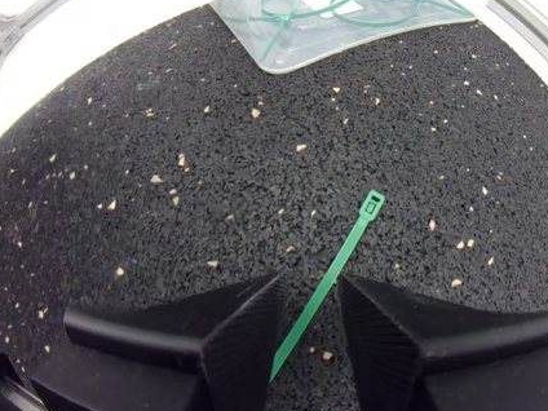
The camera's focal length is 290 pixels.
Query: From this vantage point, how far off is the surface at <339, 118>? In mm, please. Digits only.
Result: 160
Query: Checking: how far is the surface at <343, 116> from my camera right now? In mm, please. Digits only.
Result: 160
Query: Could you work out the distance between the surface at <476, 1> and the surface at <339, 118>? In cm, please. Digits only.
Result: 19.5
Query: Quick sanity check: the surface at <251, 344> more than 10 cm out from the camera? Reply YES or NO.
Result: NO
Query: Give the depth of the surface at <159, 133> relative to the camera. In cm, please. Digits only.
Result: 16.9
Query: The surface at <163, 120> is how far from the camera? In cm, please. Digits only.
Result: 17.3
